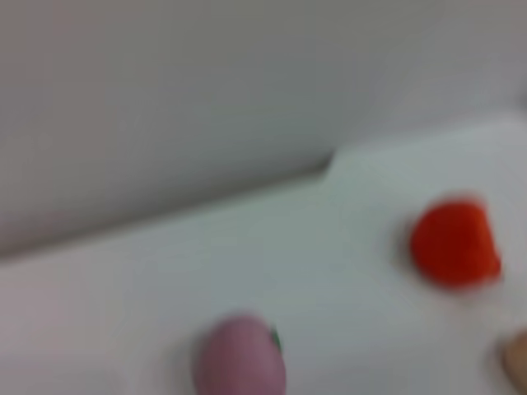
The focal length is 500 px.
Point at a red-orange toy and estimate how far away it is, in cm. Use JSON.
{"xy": [453, 248], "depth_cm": 44.5}
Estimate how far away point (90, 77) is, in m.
0.314
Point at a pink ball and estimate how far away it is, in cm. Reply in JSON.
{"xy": [240, 361], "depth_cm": 30.2}
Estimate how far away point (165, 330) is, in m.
0.342
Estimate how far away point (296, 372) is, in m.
0.352
